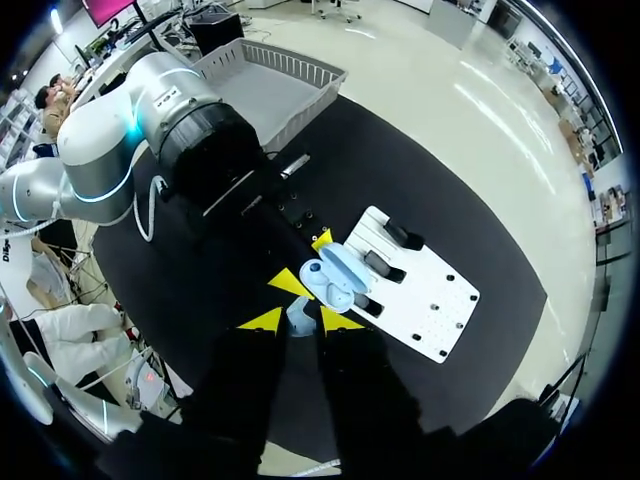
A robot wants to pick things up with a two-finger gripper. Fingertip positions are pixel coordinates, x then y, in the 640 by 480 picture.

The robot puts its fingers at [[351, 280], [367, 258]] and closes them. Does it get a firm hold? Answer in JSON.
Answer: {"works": false, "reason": "finger_hits_object"}

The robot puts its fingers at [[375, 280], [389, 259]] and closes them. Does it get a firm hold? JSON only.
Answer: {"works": true}

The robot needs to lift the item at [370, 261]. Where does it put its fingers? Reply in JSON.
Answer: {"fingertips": [[372, 279], [387, 256]]}

